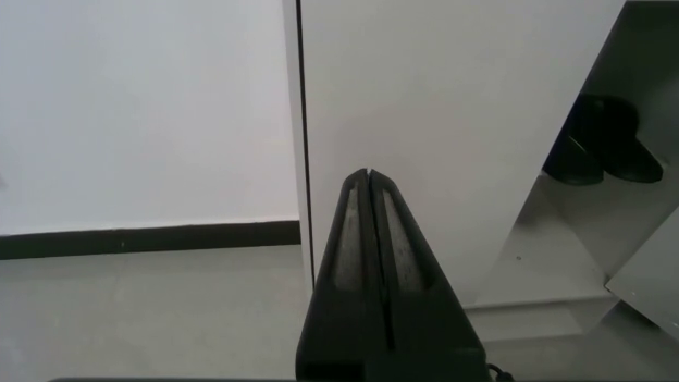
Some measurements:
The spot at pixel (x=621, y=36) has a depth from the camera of 0.563 metres.
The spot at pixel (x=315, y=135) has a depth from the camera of 0.306 metres.
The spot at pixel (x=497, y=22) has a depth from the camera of 0.267 metres.
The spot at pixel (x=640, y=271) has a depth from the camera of 0.539 metres.
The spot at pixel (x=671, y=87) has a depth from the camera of 0.492 metres.
